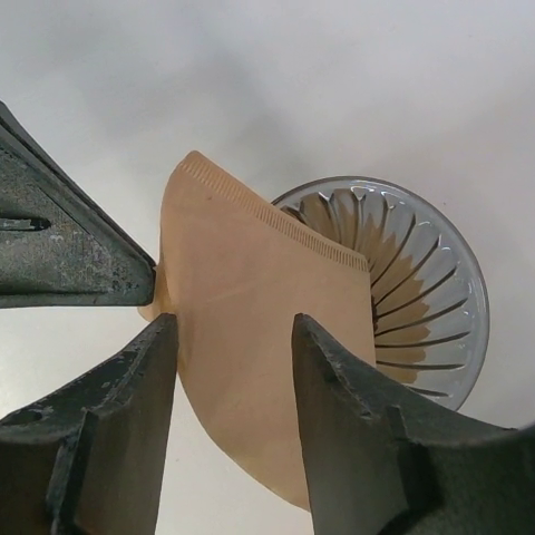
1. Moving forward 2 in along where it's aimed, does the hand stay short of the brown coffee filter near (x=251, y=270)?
no
